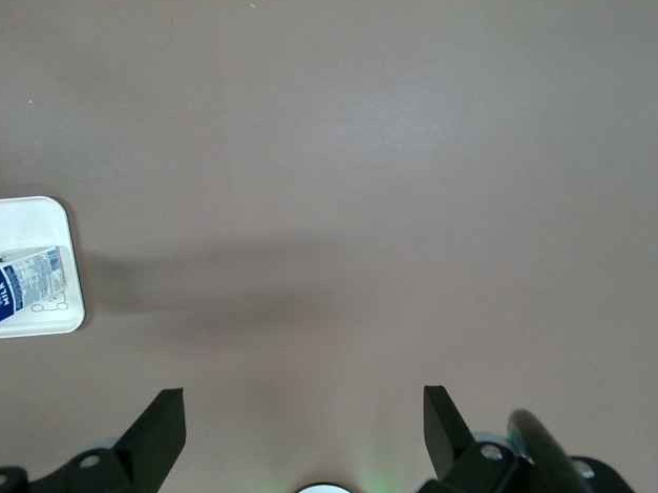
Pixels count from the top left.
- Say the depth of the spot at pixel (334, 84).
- approx. 59.4 cm
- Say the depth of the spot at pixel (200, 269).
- approx. 64.4 cm
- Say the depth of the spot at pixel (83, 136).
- approx. 61.0 cm
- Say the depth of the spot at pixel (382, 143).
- approx. 60.8 cm
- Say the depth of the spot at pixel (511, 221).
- approx. 62.8 cm
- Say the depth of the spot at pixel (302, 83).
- approx. 59.4 cm
